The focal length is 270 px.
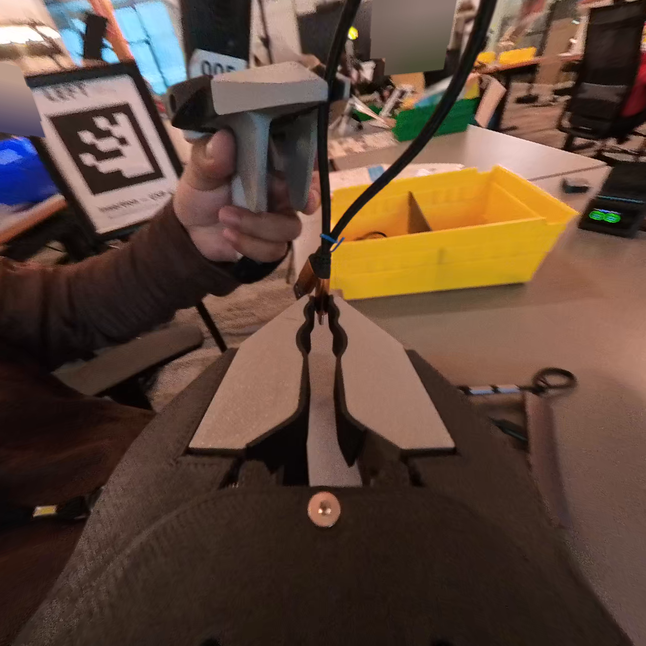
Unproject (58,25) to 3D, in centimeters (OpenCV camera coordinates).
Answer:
(-405.5, -455.5, 415.3)

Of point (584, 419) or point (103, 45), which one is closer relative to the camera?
point (584, 419)

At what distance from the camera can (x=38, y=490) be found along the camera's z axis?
0.232 meters

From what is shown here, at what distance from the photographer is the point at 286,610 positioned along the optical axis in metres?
0.039

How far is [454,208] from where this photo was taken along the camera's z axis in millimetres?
497

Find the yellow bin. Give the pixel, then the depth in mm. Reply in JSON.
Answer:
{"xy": [437, 258], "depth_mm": 355}

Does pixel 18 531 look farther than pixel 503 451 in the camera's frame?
Yes

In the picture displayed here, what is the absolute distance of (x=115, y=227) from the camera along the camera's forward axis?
1.976ft

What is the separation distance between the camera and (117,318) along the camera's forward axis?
324 millimetres

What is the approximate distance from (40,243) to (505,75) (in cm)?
499.5

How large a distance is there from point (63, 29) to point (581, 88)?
22.681ft

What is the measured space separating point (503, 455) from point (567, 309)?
0.393 meters

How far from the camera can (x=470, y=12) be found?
106.48 inches

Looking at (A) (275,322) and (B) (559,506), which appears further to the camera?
(B) (559,506)

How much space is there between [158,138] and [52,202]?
1066 millimetres

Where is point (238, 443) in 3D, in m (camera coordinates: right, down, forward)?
(-0.020, 0.029, 0.065)

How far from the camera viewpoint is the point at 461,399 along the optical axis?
0.077 m

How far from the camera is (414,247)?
342 millimetres
